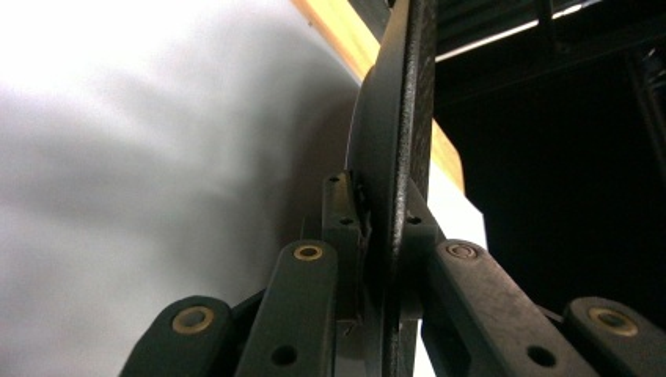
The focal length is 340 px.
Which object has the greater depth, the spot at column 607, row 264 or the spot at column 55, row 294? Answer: the spot at column 607, row 264
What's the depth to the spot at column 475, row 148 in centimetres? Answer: 118.9 cm
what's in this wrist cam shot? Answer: A dark gripper is holding a thin black object with a speckled rim edge-on, above a white surface with a wooden edge.
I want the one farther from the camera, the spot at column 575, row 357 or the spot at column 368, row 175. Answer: the spot at column 368, row 175
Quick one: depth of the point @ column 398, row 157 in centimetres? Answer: 8.0 cm
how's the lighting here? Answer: Uneven, bright on the left and very dark on the right.
